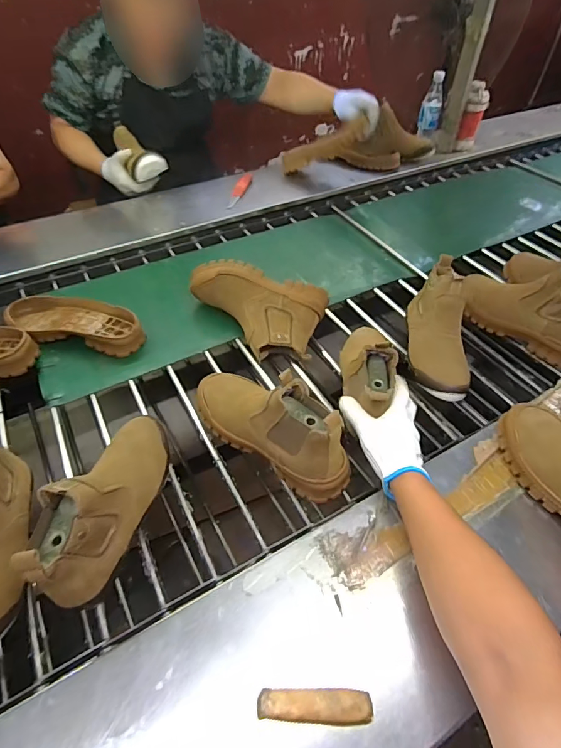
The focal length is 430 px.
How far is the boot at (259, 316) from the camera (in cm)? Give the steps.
Edge pixels: (189, 278), (320, 321)
True size: about 26.4 cm
Apparent size = sqrt((320 - 189)^2 + (321 - 278)^2) = 138 px
Distance = focal length * true size / apparent size = 430 * 26.4 / 138 = 82.3 cm
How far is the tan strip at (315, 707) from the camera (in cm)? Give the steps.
Edge pixels: (257, 706), (373, 706)
True size: about 11.5 cm
Apparent size = 373 - 257 = 116 px
Distance = focal length * true size / apparent size = 430 * 11.5 / 116 = 42.6 cm
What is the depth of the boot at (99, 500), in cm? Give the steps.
Edge pixels: (149, 416), (46, 597)
True size: about 26.4 cm
Apparent size = sqrt((149 - 46)^2 + (597 - 416)^2) = 208 px
Distance = focal length * true size / apparent size = 430 * 26.4 / 208 = 54.6 cm
